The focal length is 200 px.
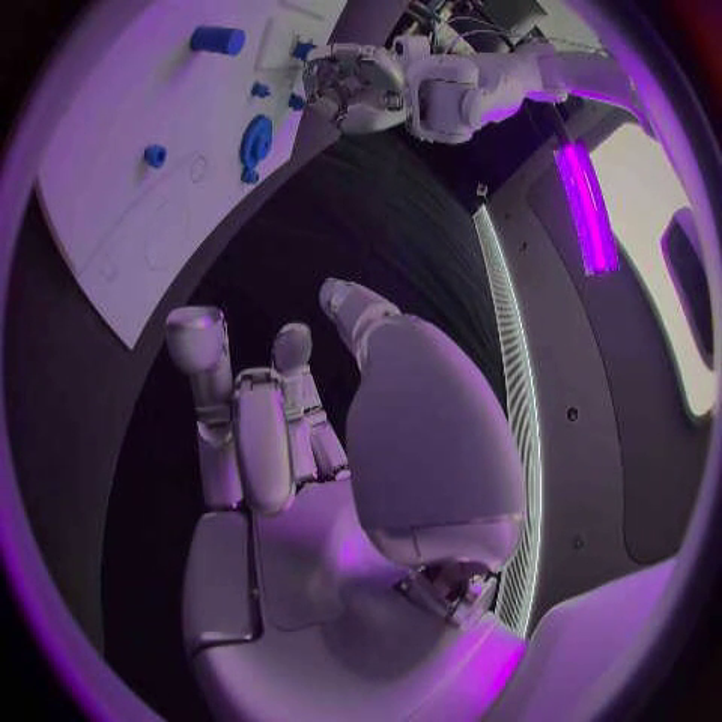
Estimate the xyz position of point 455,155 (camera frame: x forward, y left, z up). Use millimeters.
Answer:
(2144, -1449, 2373)

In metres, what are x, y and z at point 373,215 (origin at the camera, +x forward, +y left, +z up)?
(1.053, -0.111, 0.667)

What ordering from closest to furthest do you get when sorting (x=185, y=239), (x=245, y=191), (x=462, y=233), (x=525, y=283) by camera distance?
(x=185, y=239) < (x=245, y=191) < (x=525, y=283) < (x=462, y=233)

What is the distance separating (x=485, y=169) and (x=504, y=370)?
254.9cm

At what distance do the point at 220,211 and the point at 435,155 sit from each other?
3.31 meters

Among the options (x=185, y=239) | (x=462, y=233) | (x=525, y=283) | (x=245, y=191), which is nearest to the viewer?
(x=185, y=239)

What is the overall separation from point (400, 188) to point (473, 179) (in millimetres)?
1944

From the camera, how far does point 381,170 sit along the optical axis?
1354mm

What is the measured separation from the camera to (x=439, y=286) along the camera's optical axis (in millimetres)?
1164

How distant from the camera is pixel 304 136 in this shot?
0.32 m

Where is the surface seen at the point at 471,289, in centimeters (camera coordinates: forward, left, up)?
(143.3, -93.5, 45.8)

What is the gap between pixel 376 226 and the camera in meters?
1.03

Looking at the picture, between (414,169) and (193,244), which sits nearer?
(193,244)

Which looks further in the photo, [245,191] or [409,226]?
[409,226]

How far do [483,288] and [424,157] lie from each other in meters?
1.97

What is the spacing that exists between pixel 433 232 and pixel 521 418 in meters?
1.26

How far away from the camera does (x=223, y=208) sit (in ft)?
0.68

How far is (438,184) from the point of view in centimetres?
206.8

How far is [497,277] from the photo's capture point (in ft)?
5.54

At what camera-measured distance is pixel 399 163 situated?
5.394ft

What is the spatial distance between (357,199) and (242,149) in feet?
3.37

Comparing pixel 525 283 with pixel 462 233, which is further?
pixel 462 233

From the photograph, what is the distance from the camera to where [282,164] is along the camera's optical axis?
30.4 centimetres
